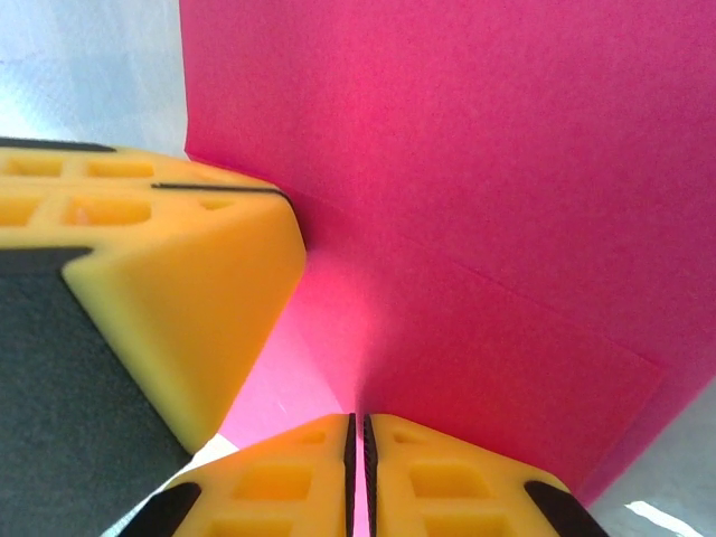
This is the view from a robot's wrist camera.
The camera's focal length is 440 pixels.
So is the bright glare @ [657, 517] left of the fingers, or right of them?

right

